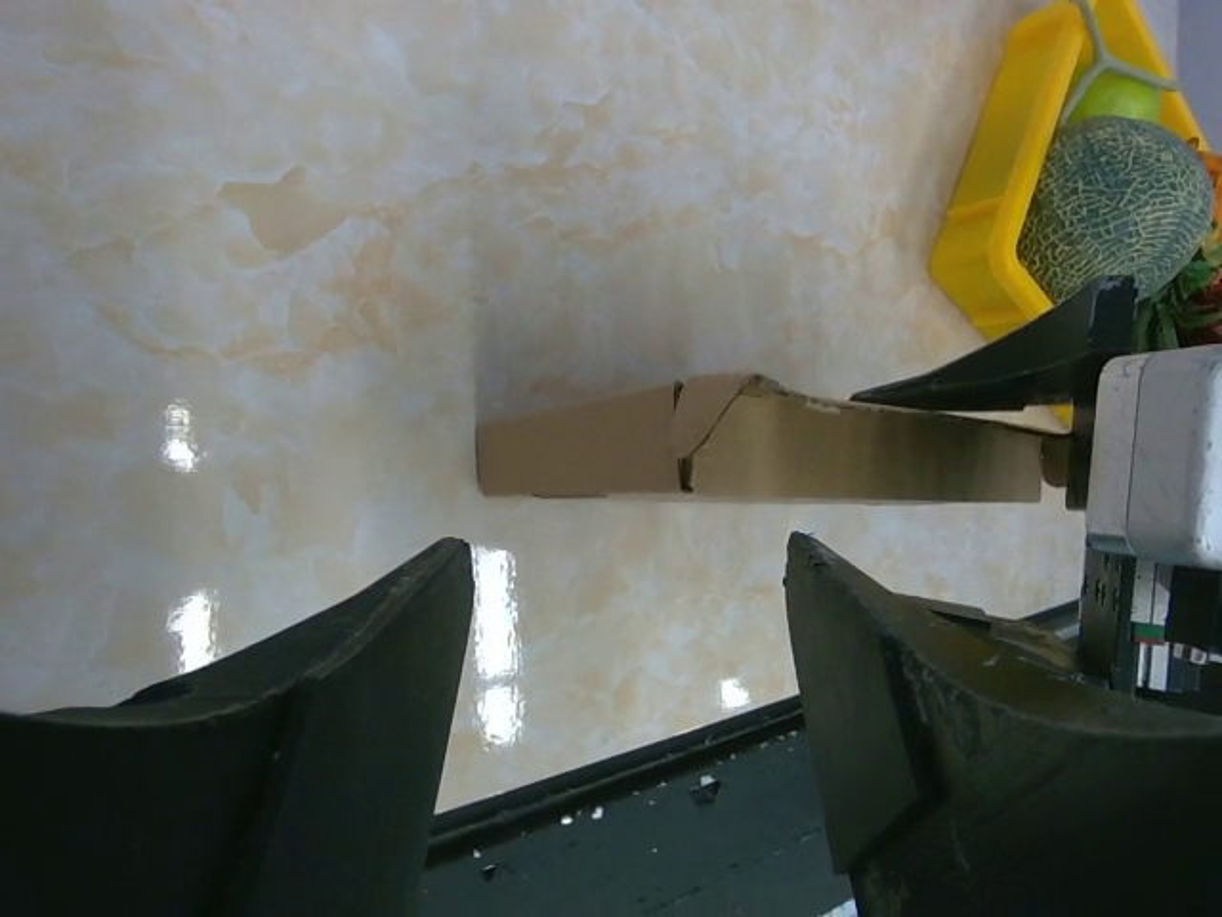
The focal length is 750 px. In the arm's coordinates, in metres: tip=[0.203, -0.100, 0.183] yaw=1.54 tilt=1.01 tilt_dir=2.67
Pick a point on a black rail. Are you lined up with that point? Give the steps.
Black rail: at (669, 803)
Spot straight below the gripper: (381, 511)
Error right in the image ≈ 0.145 m
Error up in the image ≈ -0.154 m
Image right, in the arm's axes = (cos(yaw), sin(yaw)) = (cos(1.54), sin(1.54)) = (0.031, 1.000)
Image up, in the arm's axes = (-sin(yaw), cos(yaw)) = (-1.000, 0.031)
Move = error right × image right + error up × image up = 0.145 × (0.031, 1.000) + (-0.154) × (-1.000, 0.031) = (0.158, 0.140) m
New position = tip + move = (0.203, -0.100) + (0.158, 0.140) = (0.361, 0.040) m
Length of the move = √(0.158² + 0.140²) = 0.211 m
Lined up (within 0.02 m)? 0.211 ≥ 0.02, so no
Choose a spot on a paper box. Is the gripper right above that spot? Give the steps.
Paper box: at (764, 451)
Spot straight below the gripper: (381, 511)
Error right in the image ≈ 0.049 m
Error up in the image ≈ 0.022 m
Image right, in the arm's axes = (cos(yaw), sin(yaw)) = (cos(1.54), sin(1.54)) = (0.031, 1.000)
Image up, in the arm's axes = (-sin(yaw), cos(yaw)) = (-1.000, 0.031)
Move = error right × image right + error up × image up = 0.049 × (0.031, 1.000) + 0.022 × (-1.000, 0.031) = (-0.020, 0.050) m
New position = tip + move = (0.203, -0.100) + (-0.020, 0.050) = (0.183, -0.050) m
Length of the move = √((-0.020)² + 0.050²) = 0.054 m
Lined up (within 0.02 m)? 0.054 ≥ 0.02, so no
